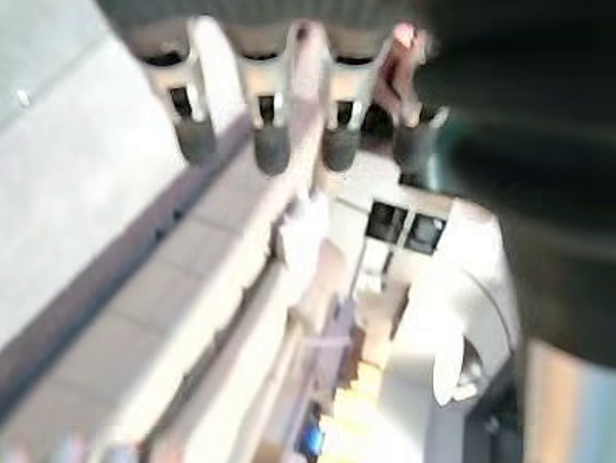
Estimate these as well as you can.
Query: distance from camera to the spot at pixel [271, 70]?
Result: That's 0.115 m.
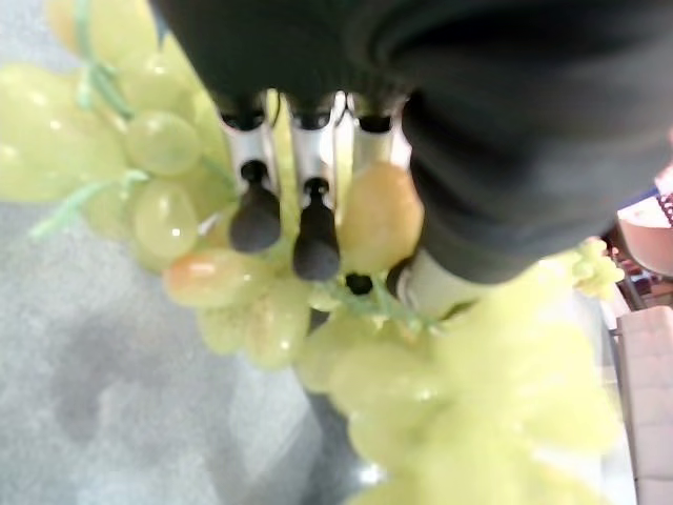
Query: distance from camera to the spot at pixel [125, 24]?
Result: That's 0.142 m.
